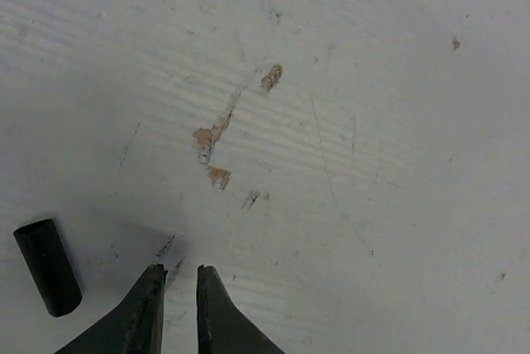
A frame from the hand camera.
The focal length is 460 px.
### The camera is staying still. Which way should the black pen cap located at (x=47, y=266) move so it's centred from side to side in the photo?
right

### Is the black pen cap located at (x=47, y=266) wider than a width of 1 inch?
No

